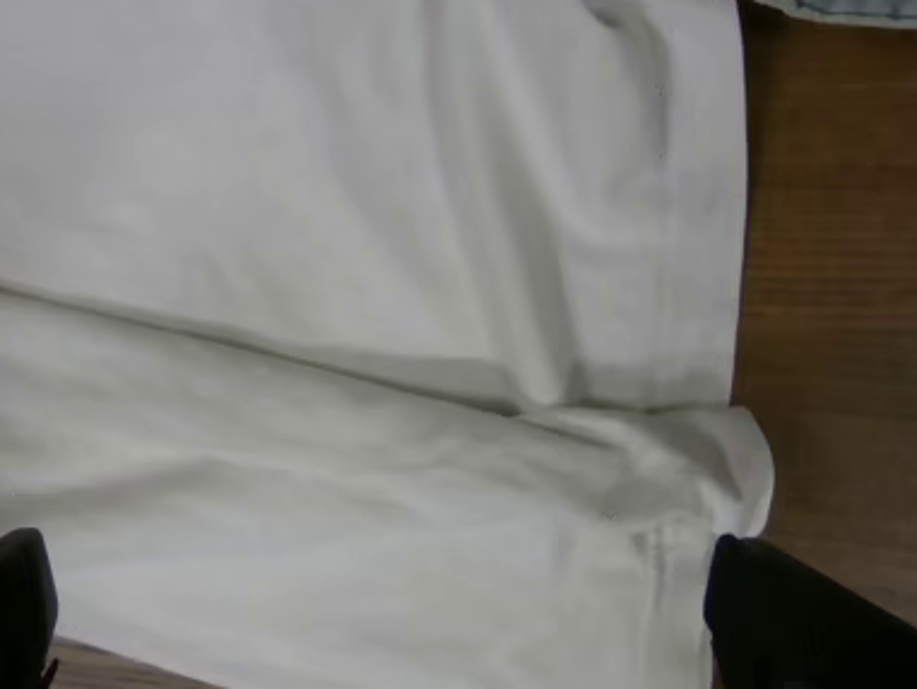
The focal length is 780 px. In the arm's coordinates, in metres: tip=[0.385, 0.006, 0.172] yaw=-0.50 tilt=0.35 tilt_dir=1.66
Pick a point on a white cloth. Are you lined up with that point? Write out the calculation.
White cloth: pixel (167, 104)
Going straight down, the gripper lands at: (502, 315)
Offset right in the picture ≈ -0.127 m
Offset up in the picture ≈ 0.073 m
Picture right, in the arm's axes = (cos(yaw), sin(yaw)) = (cos(-0.50), sin(-0.50)) = (0.878, -0.479)
Picture up, in the arm's axes = (-sin(yaw), cos(yaw)) = (0.479, 0.878)
Move = offset right × picture right + offset up × picture up = -0.127 × (0.878, -0.479) + 0.073 × (0.479, 0.878) = (-0.077, 0.125) m
Goal = tip + move = (0.385, 0.006) + (-0.077, 0.125) = (0.308, 0.131) m
Length of the move = √((-0.077)² + 0.125²) = 0.147 m
Lined up (within 0.02 m)? 0.147 ≥ 0.02, so no
